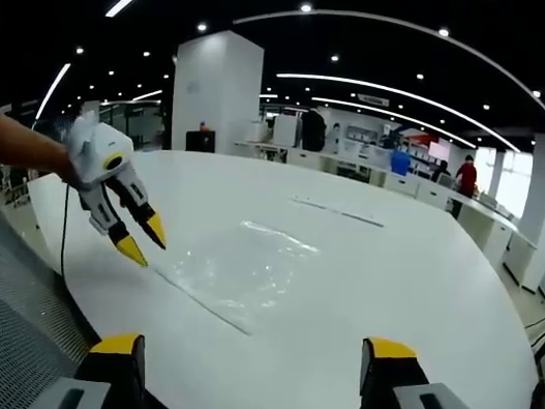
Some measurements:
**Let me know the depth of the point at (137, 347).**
2.8 inches.

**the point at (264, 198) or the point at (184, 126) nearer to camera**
The point at (264, 198).

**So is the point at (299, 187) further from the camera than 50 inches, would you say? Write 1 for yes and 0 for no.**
0

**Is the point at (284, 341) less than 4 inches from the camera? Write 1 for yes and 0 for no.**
0

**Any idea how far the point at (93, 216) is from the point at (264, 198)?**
18.9 inches.

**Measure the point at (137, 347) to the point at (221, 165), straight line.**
43.1 inches.

